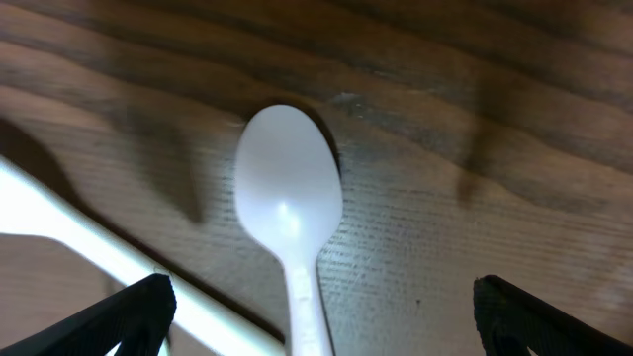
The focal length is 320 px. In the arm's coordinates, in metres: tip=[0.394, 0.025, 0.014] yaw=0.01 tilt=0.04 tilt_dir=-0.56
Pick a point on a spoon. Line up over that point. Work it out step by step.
Spoon: pixel (289, 197)
Spot straight below the gripper: (314, 251)
Gap right in the picture: about -0.008 m
Gap up in the picture: about 0.022 m
Picture right, in the arm's axes = (cos(yaw), sin(yaw)) = (cos(0.01), sin(0.01)) = (1.000, 0.010)
Picture up, in the arm's axes = (-sin(yaw), cos(yaw)) = (-0.010, 1.000)
Move = gap right * picture right + gap up * picture up = -0.008 * (1.000, 0.010) + 0.022 * (-0.010, 1.000) = (-0.008, 0.022) m
New position = tip + move = (0.394, 0.025) + (-0.008, 0.022) = (0.386, 0.047) m
Distance to move = sqrt((-0.008)^2 + 0.022^2) = 0.023 m
Lined up before the move (within 0.02 m)? 0.023 >= 0.02, so no
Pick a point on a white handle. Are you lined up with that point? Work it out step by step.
White handle: pixel (309, 325)
Spot straight below the gripper: (314, 251)
Gap right in the picture: about -0.001 m
Gap up in the picture: about -0.045 m
Picture right, in the arm's axes = (cos(yaw), sin(yaw)) = (cos(0.01), sin(0.01)) = (1.000, 0.010)
Picture up, in the arm's axes = (-sin(yaw), cos(yaw)) = (-0.010, 1.000)
Move = gap right * picture right + gap up * picture up = -0.001 * (1.000, 0.010) + (-0.045) * (-0.010, 1.000) = (-0.001, -0.045) m
New position = tip + move = (0.394, 0.025) + (-0.001, -0.045) = (0.393, -0.020) m
Distance to move = sqrt((-0.001)^2 + (-0.045)^2) = 0.045 m
Lined up (within 0.02 m)? 0.045 >= 0.02, so no
